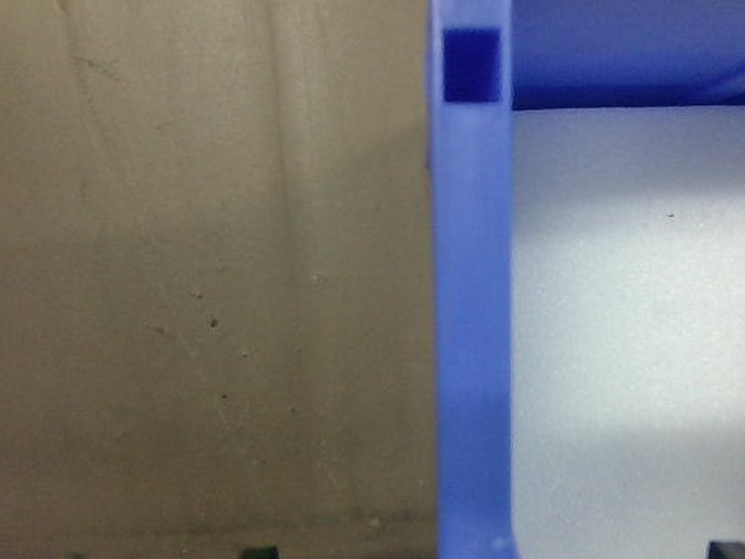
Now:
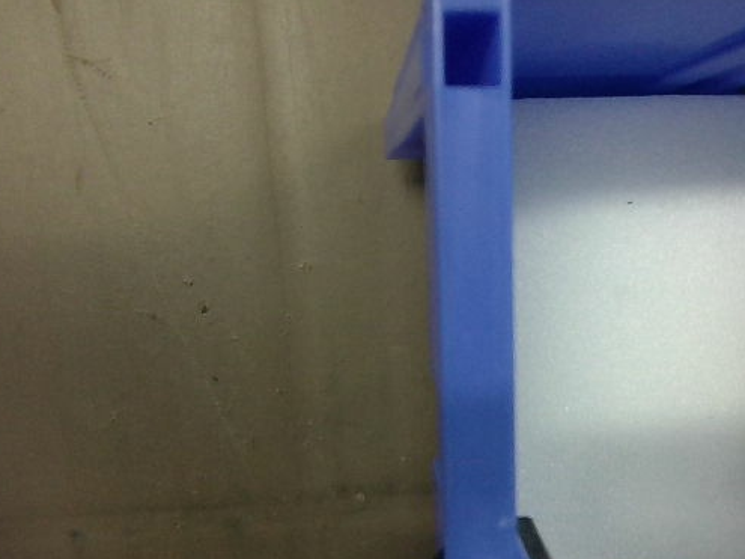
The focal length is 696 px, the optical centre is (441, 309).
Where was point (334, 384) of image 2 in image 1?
[349, 404]
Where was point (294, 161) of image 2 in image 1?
[308, 168]
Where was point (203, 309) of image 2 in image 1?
[213, 323]
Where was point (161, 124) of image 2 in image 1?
[170, 128]
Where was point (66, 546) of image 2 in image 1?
out of view
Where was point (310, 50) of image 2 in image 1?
[327, 50]
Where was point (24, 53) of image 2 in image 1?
[29, 54]
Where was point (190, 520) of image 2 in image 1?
[197, 544]
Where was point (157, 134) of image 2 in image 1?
[165, 139]
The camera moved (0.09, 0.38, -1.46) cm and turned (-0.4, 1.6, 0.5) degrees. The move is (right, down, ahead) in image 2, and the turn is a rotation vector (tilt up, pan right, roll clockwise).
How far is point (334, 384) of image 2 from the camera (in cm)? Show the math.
Same point in image 1: (349, 404)
Lens distortion: small
With the camera's turn undone = (349, 404) rotated by (0.4, -1.6, -0.5) degrees = (330, 400)
Disparity in y = 400 - 384 = 16 px
Pixels from centre = 400 - 309 = 91 px
Depth = (focal length * move down - pixels from centre * move ahead) / disparity = (696 * 0.38 - 91 * (-1.46)) / 16 = (264.48 - (-132.86)) / 16 = 397.34 / 16 = 24.8 cm
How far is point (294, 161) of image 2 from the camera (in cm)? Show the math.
Same point in image 1: (308, 168)
Lens distortion: small
With the camera's turn undone = (308, 168) rotated by (0.4, -1.6, -0.5) degrees = (286, 163)
Disparity in x = 286 - 294 = -8 px, too small to triangulate
Depth by eye ~ 24.4 cm
